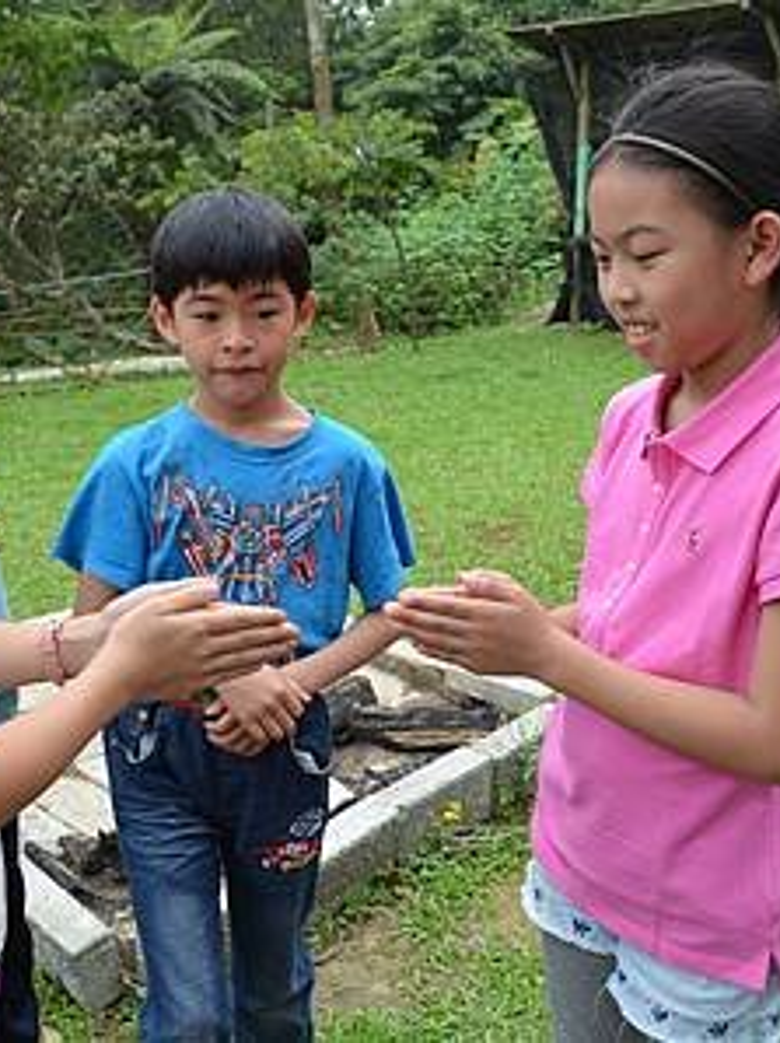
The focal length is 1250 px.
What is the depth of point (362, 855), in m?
3.095
